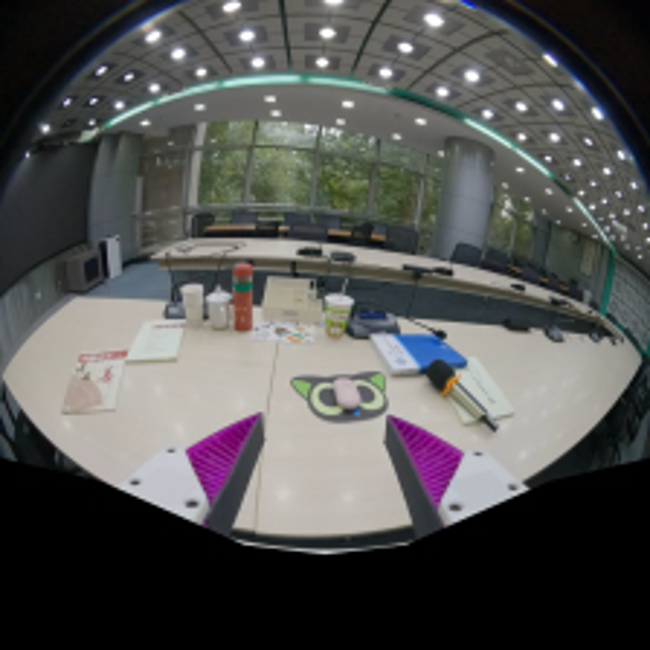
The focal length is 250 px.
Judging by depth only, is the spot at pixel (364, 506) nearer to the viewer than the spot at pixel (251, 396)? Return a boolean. True
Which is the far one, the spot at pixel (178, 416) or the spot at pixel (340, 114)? spot at pixel (340, 114)
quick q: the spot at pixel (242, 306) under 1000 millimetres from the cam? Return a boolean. True
